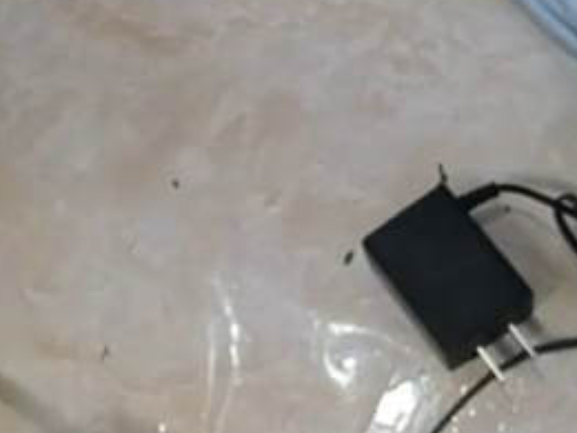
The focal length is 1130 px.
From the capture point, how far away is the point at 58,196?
1.402 ft

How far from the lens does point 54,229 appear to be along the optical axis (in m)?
0.422

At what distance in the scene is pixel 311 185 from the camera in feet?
1.343

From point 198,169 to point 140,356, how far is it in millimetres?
73

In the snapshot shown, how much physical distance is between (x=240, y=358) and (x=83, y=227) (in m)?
0.081

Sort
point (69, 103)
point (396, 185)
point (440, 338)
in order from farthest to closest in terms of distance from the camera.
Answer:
1. point (69, 103)
2. point (396, 185)
3. point (440, 338)

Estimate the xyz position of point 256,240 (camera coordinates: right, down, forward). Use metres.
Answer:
(-0.012, 0.009, 0.405)

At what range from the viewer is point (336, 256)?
39.8 centimetres

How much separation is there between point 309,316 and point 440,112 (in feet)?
0.293

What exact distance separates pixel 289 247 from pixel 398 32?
0.094 meters

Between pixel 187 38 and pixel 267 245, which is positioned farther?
pixel 187 38

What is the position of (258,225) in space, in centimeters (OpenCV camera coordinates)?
(-1.1, 0.3, 40.7)

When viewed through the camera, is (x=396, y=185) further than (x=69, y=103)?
No

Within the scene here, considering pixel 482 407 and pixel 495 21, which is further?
pixel 495 21

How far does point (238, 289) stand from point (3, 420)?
0.320 ft

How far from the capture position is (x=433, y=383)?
0.375 metres

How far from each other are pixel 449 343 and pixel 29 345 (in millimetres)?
155

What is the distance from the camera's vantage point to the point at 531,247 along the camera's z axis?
1.264ft

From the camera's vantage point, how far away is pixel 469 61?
416mm

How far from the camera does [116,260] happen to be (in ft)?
1.354

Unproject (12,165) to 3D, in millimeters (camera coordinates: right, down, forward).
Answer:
(-108, -20, 436)

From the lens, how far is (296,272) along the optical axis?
39.8cm

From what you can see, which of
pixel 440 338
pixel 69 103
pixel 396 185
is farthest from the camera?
pixel 69 103
